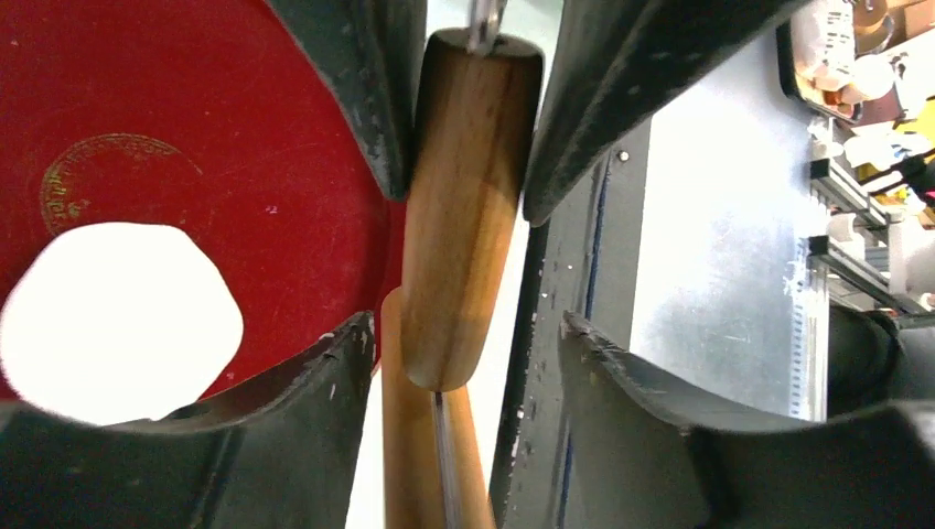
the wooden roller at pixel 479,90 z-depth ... 8.2 cm.
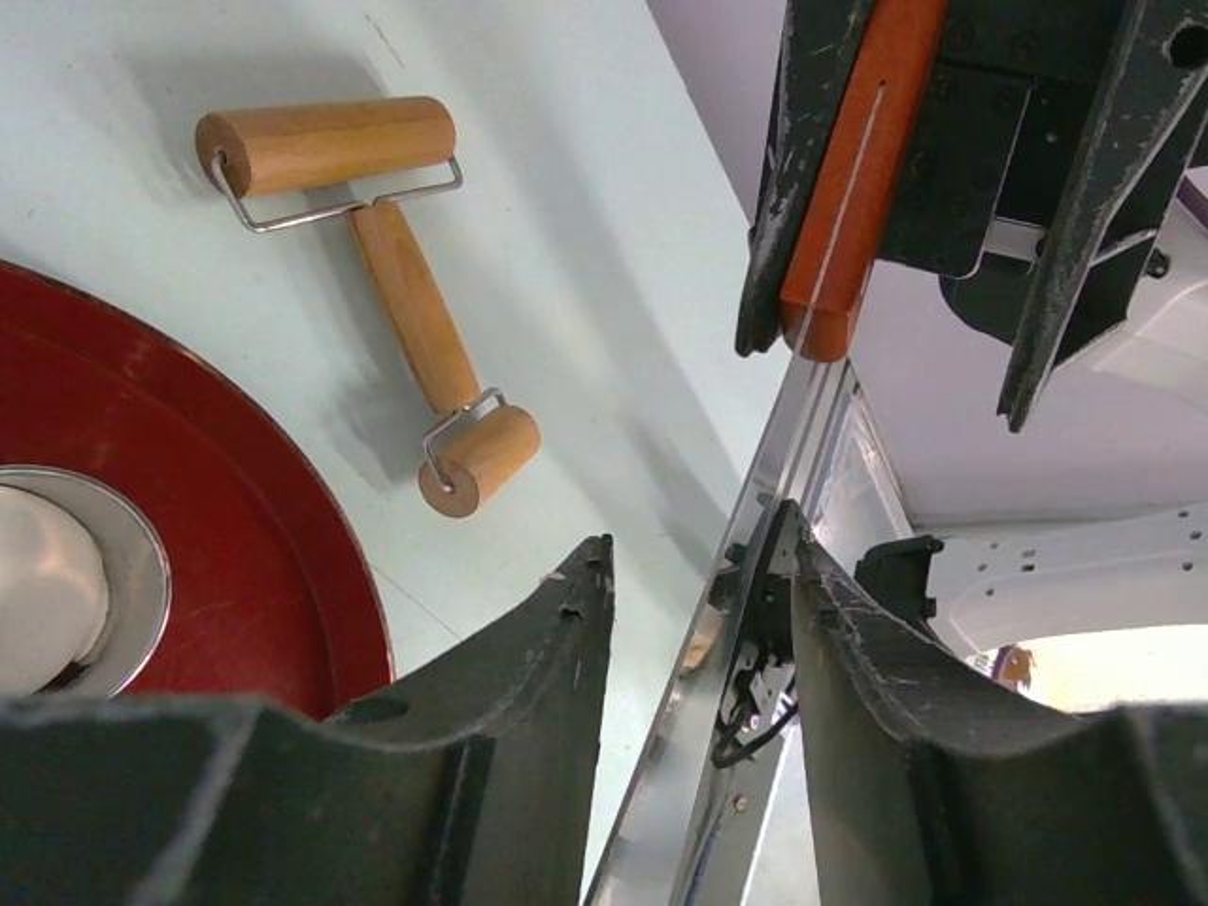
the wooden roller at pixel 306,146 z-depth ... 30.0 cm.
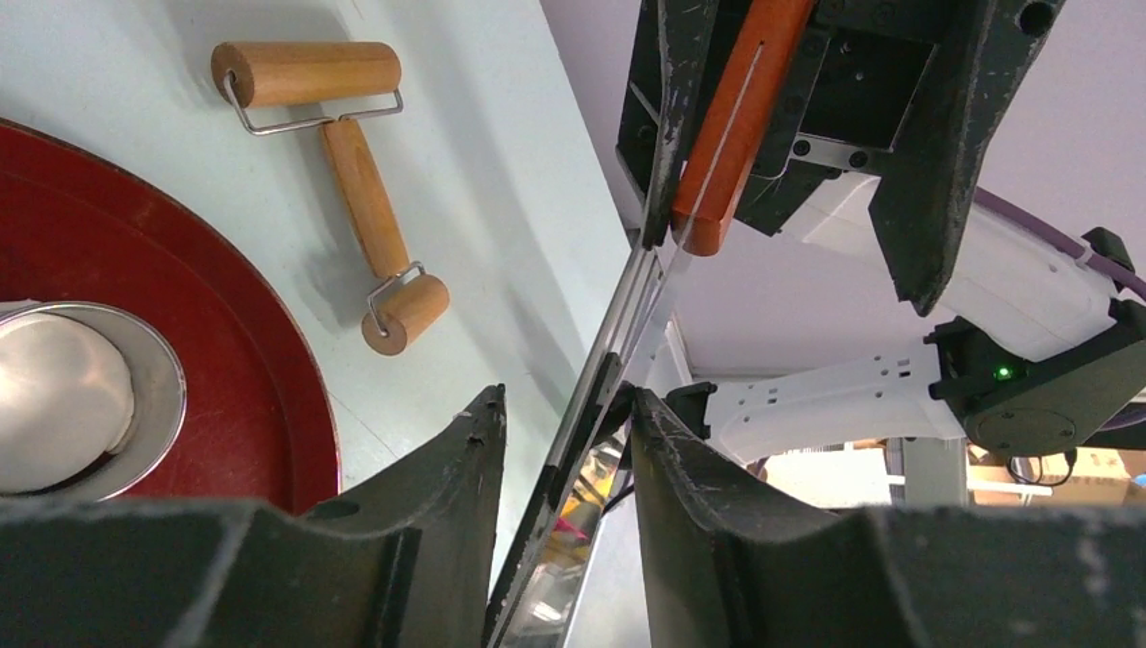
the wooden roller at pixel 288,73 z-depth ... 28.3 cm.
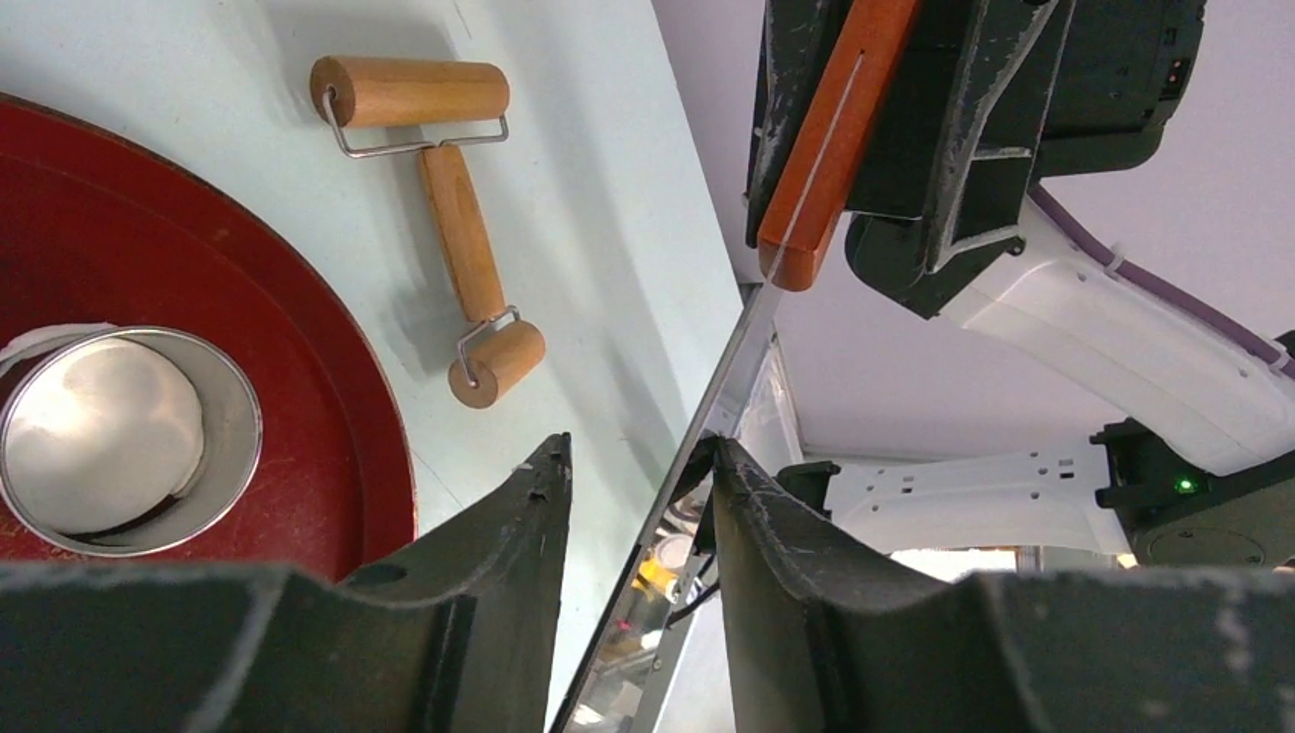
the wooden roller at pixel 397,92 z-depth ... 29.6 cm.
